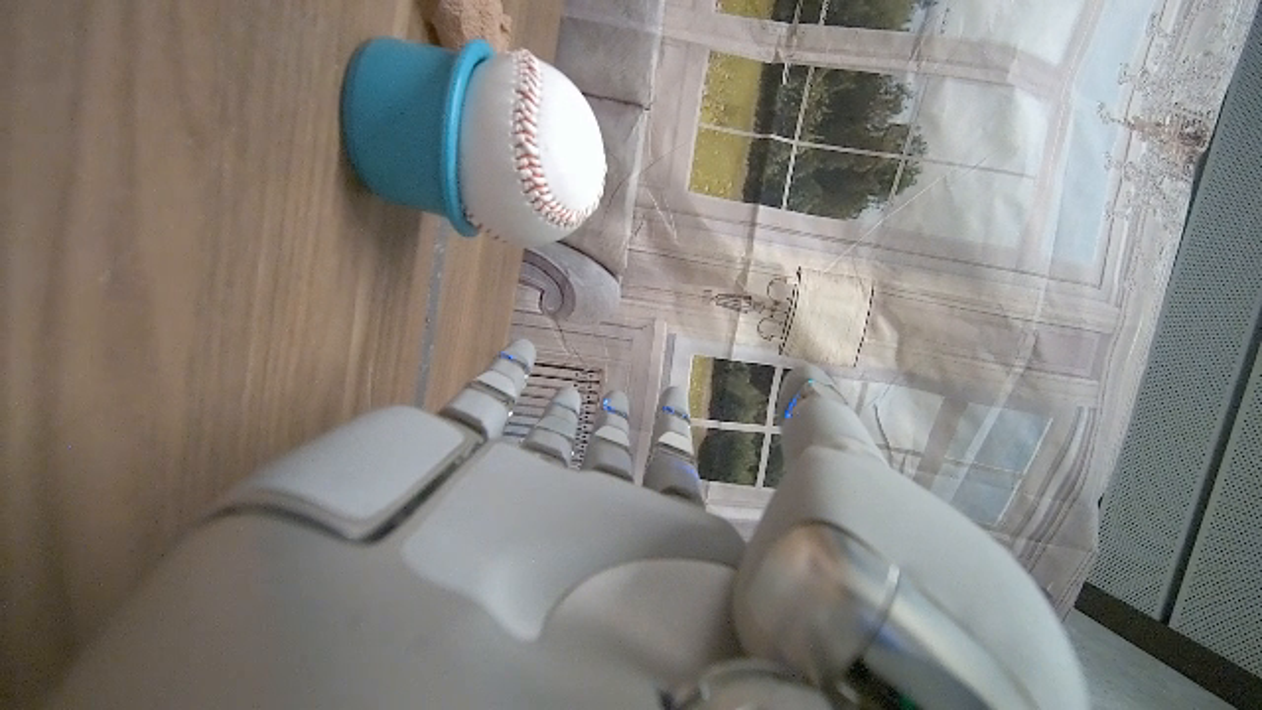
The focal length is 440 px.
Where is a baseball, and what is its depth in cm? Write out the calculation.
Position in the image: (533, 148)
Endpoints: (460, 147), (602, 147)
Apparent span = 602 - 460 = 142 px
Real span ≈ 5.8 cm
Distance = focal length · real span / apparent span = 440 · 5.8 / 142 = 18.0 cm
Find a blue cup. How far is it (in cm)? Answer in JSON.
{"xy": [405, 81], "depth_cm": 16.4}
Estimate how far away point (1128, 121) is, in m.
0.56
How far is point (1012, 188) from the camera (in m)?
0.53
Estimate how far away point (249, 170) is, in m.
0.13
